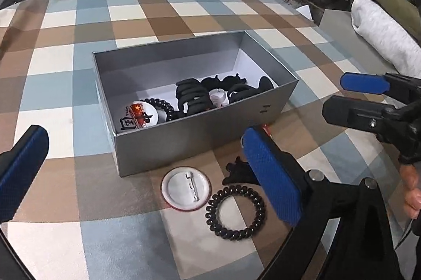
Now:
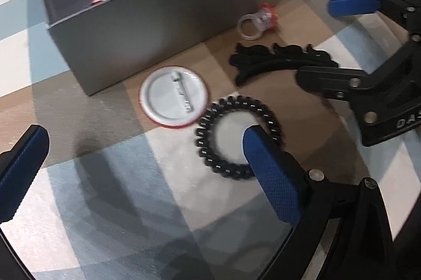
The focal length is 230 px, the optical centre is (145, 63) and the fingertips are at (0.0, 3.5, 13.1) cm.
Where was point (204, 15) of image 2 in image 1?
[216, 133]
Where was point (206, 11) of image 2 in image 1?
[219, 130]
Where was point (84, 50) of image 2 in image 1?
[131, 152]
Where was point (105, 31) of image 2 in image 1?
[149, 142]
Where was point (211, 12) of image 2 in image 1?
[222, 132]
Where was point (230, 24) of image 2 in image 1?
[235, 137]
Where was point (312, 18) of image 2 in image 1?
[302, 133]
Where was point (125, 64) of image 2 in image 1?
[154, 161]
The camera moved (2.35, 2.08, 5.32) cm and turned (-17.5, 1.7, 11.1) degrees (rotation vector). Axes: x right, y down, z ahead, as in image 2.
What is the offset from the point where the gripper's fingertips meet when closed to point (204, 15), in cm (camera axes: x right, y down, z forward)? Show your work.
Same point in image 1: (216, 133)
Lens distortion: too large to triangulate
Depth ≈ 13.9 cm
Right of the camera ≈ 3.7 cm
Down from the camera ≈ -3.0 cm
Offset = (right, down, depth) - fingertips = (3.7, -3.0, 13.9) - (0.0, 3.5, 13.1) = (3.7, -6.5, 0.8) cm
Is that point where the fingertips would close? no
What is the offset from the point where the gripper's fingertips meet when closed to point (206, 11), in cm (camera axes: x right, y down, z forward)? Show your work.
Same point in image 1: (219, 130)
Lens distortion: too large to triangulate
Depth ≈ 13.7 cm
Right of the camera ≈ 3.8 cm
Down from the camera ≈ -3.3 cm
Offset = (right, down, depth) - fingertips = (3.8, -3.3, 13.7) - (0.0, 3.5, 13.1) = (3.8, -6.8, 0.6) cm
Is that point where the fingertips would close? no
